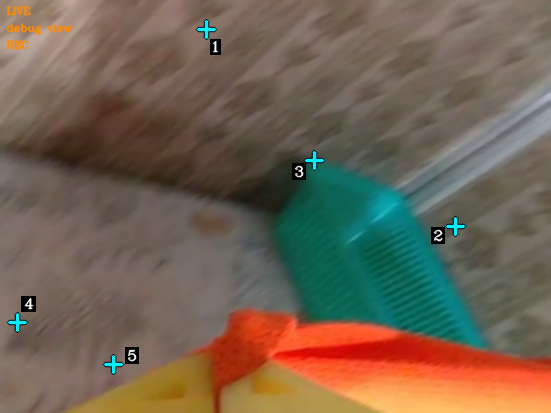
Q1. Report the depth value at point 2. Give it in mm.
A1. 1020

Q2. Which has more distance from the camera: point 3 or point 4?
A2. point 3

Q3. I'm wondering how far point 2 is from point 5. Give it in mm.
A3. 614

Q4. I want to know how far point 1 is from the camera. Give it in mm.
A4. 592

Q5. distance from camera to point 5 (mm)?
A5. 577

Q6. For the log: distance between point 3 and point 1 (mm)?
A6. 323

